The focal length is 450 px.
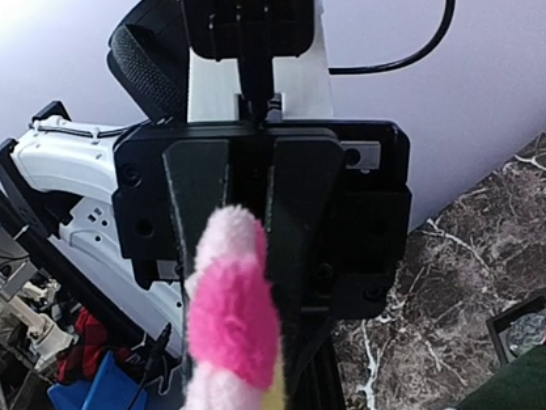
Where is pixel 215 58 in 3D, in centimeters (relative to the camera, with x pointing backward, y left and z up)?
(-11.9, 1.6, 4.1)

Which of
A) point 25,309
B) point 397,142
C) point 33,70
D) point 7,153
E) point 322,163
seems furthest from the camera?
point 25,309

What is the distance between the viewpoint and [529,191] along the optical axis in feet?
1.67

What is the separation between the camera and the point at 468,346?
407 mm

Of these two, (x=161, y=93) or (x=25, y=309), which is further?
(x=25, y=309)

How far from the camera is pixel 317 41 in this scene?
143 millimetres

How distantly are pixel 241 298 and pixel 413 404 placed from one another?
41.5cm

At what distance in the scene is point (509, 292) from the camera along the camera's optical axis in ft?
1.38

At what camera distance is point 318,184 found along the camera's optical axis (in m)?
0.12

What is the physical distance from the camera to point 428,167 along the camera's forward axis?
622mm

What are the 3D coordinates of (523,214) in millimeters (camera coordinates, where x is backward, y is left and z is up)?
(-492, -306, -9)

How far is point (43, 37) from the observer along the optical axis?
54.9 centimetres

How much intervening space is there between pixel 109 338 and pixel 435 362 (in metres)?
0.54

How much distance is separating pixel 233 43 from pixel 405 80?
526 mm

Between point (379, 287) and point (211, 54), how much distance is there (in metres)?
0.10

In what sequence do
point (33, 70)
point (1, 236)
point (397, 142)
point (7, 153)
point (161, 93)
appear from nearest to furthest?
point (397, 142) → point (161, 93) → point (7, 153) → point (33, 70) → point (1, 236)

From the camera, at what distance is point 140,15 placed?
0.19m

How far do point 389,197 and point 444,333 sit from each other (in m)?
0.35

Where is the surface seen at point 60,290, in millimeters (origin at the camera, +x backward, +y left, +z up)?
(-934, 484, -194)

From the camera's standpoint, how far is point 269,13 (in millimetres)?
110

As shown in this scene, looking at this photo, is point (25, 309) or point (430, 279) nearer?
point (430, 279)

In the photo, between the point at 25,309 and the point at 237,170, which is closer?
the point at 237,170

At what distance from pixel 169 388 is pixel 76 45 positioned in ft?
1.87
